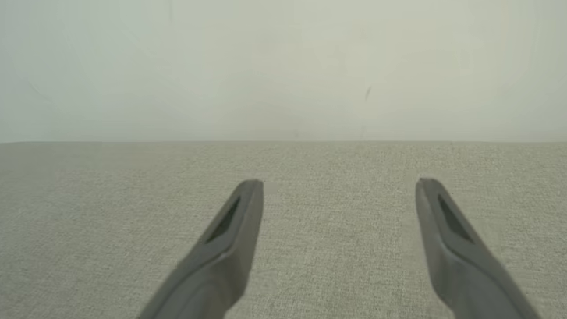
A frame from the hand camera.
farther from camera: pixel x=349, y=228 or pixel x=475, y=259?
1) pixel x=349, y=228
2) pixel x=475, y=259
Answer:
1
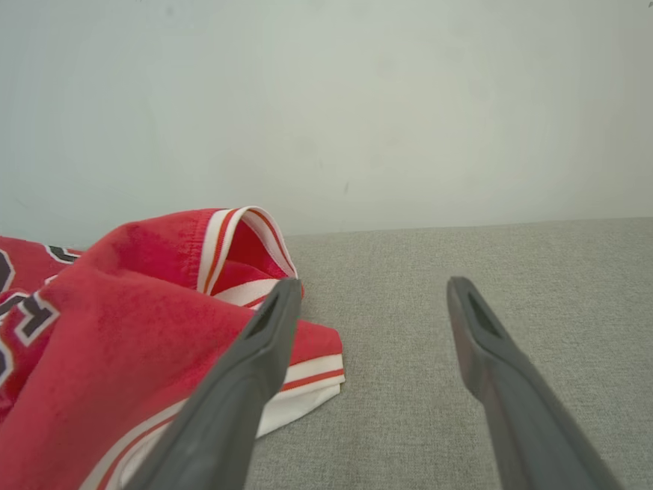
farther from camera: pixel x=436, y=468 or the striped hem located at x=312, y=377?
1) pixel x=436, y=468
2) the striped hem located at x=312, y=377
Answer:
2
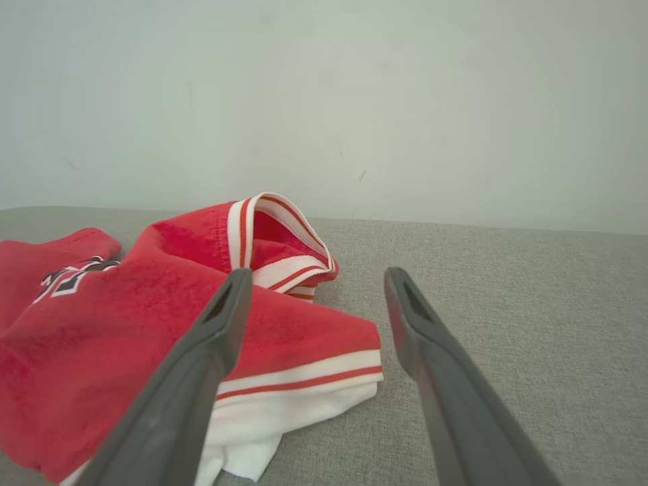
farther from camera: the garment located at x=179, y=296 or pixel x=377, y=248?
1) pixel x=377, y=248
2) the garment located at x=179, y=296
Answer:
1
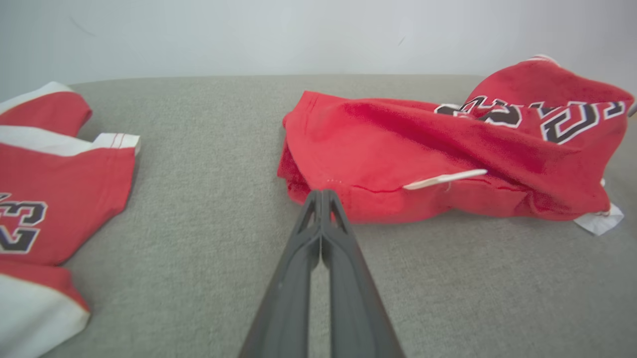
farther from camera: the white label located at x=442, y=179 or pixel x=215, y=328?
1) pixel x=215, y=328
2) the white label located at x=442, y=179
Answer:
2
